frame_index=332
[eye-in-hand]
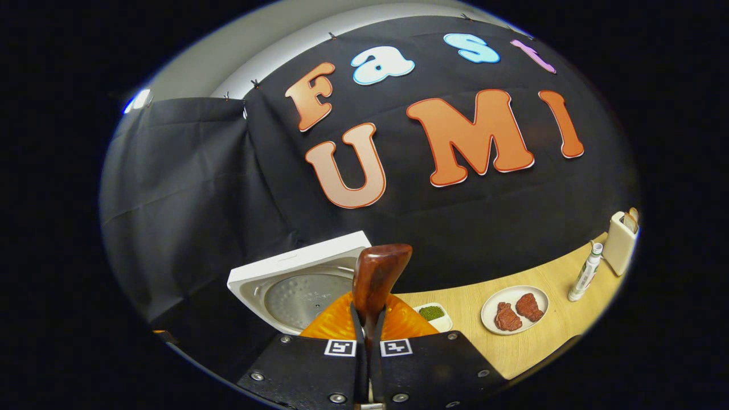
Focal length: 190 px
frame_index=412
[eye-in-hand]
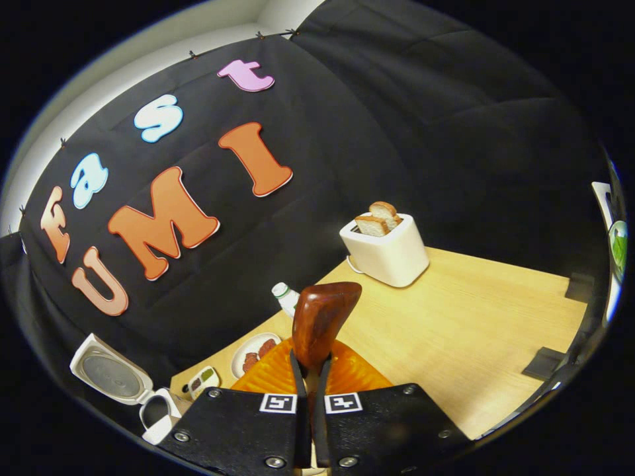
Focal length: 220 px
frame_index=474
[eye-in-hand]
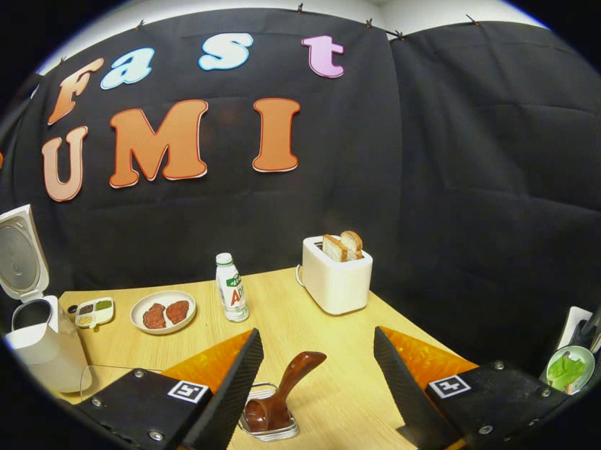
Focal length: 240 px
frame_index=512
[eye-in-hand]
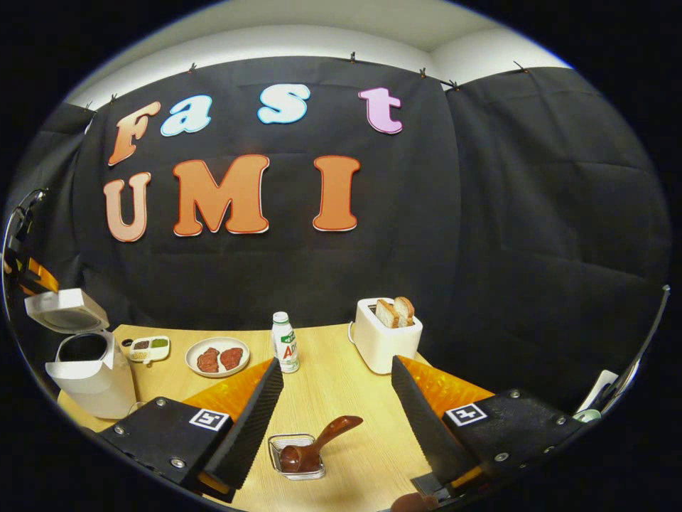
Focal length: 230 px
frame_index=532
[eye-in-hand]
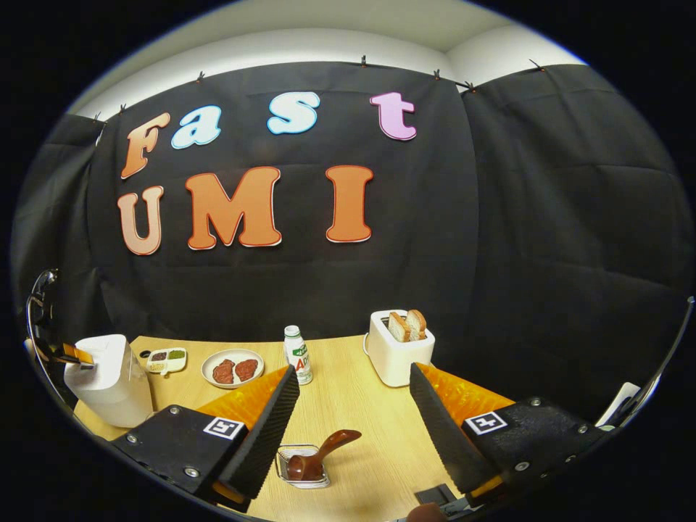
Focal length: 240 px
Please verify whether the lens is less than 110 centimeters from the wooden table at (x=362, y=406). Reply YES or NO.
YES
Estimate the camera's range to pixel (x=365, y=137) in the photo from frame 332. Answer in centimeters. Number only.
55
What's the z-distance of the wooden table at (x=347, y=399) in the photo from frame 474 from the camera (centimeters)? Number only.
26
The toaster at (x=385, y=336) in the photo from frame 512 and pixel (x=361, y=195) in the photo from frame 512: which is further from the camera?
pixel (x=361, y=195) in the photo from frame 512
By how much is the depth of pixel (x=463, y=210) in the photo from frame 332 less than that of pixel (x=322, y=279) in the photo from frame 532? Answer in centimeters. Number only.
29
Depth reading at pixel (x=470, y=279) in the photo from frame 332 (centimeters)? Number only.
58
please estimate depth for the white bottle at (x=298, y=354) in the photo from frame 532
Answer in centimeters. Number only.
50
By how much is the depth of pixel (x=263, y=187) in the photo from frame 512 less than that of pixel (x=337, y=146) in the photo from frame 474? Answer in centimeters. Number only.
11
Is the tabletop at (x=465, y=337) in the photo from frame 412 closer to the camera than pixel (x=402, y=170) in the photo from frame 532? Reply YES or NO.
YES
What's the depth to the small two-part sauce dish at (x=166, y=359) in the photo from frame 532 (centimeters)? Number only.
54
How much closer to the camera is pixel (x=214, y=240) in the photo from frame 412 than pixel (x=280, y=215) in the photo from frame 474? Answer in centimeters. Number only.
17
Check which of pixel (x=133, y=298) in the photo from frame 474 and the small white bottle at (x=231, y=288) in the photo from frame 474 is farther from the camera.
pixel (x=133, y=298) in the photo from frame 474
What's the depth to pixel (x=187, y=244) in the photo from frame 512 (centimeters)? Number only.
68
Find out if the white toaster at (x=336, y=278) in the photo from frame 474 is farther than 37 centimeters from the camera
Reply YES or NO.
YES
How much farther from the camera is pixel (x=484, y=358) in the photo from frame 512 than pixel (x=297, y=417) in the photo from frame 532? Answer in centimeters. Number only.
26
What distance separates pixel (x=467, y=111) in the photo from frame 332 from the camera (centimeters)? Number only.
41
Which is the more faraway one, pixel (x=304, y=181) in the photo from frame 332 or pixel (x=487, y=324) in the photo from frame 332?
pixel (x=304, y=181) in the photo from frame 332
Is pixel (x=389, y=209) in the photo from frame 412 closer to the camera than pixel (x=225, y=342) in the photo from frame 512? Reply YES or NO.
YES
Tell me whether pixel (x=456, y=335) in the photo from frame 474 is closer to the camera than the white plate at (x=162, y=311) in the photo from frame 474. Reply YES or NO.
NO
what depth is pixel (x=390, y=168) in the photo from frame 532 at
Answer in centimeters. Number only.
76
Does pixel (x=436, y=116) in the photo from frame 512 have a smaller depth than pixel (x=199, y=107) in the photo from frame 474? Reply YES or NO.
NO
